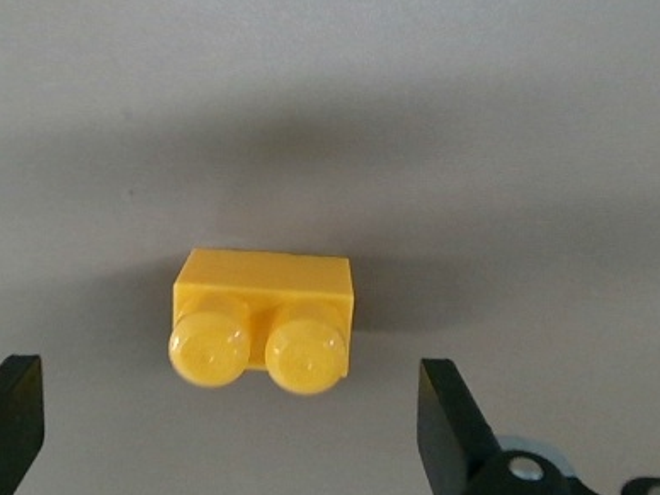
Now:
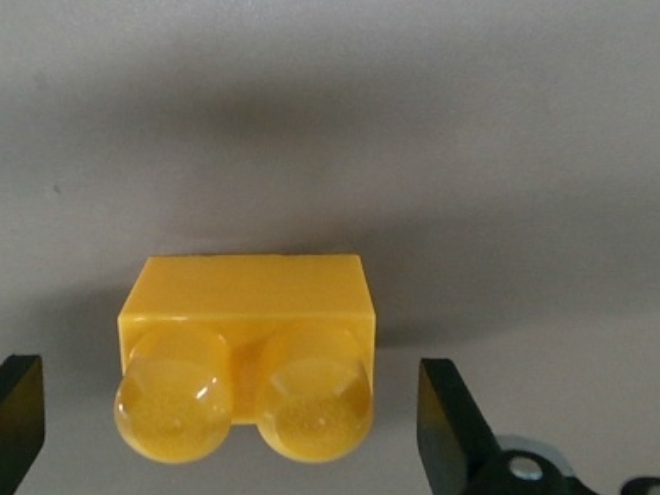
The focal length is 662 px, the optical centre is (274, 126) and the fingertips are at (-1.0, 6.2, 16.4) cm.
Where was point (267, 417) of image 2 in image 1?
[273, 359]
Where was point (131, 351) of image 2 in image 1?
[180, 309]
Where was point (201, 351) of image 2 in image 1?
[230, 311]
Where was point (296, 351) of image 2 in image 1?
[297, 316]
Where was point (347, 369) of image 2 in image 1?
[332, 331]
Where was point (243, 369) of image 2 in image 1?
[258, 327]
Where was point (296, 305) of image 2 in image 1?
[300, 286]
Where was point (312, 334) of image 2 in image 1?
[309, 306]
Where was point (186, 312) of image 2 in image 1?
[220, 285]
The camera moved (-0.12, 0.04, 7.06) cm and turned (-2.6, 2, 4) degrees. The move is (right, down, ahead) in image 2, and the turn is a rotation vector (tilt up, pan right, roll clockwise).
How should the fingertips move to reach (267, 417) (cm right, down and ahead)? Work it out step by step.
Match in image 1: (273, 359)
Lens distortion: small
Without the rotation = (273, 359) rotated by (2.6, -2, -4) degrees = (265, 326)
Parallax in y = 326 - 417 = -91 px
Pixels from centre = 326 - 126 = 200 px
Depth = (focal length * move down - pixels from centre * move ahead) / parallax = (662 * 0.04 - 200 * 7.06) / (-91) = (26.48 - 1412) / (-91) = -1385.52 / (-91) = 15.2 cm
Right of the camera = (x - centre x) * depth / focal length = (267 - 274) * 15.2 / 662 = -0.2 cm
Down from the camera = (y - centre y) * depth / focal length = (417 - 126) * 15.2 / 662 = 6.7 cm
Offset = (right, down, depth) - fingertips = (-0.2, 6.7, 15.2) - (-1.0, 6.2, 16.4) = (0.8, 0.5, -1.2) cm
Between the fingers? yes
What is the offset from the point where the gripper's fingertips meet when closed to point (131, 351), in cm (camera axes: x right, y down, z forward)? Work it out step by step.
Match in image 1: (180, 309)
Lens distortion: small
Without the rotation = (180, 309) rotated by (2.6, -2, -4) degrees = (169, 285)
Parallax in y = 285 - 351 = -66 px
Pixels from centre = 285 - 126 = 159 px
Depth = (focal length * move down - pixels from centre * move ahead) / parallax = (662 * 0.04 - 159 * 7.06) / (-66) = (26.48 - 1122.54) / (-66) = -1096.06 / (-66) = 16.6 cm
Right of the camera = (x - centre x) * depth / focal length = (131 - 274) * 16.6 / 662 = -3.6 cm
Down from the camera = (y - centre y) * depth / focal length = (351 - 126) * 16.6 / 662 = 5.6 cm
Offset = (right, down, depth) - fingertips = (-3.6, 5.6, 16.6) - (-1.0, 6.2, 16.4) = (-2.6, -0.6, 0.2) cm
Between the fingers? maybe
